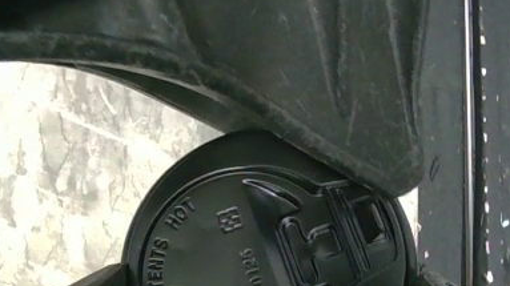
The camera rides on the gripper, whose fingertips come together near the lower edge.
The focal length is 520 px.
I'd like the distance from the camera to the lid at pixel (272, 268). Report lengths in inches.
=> 5.6 inches
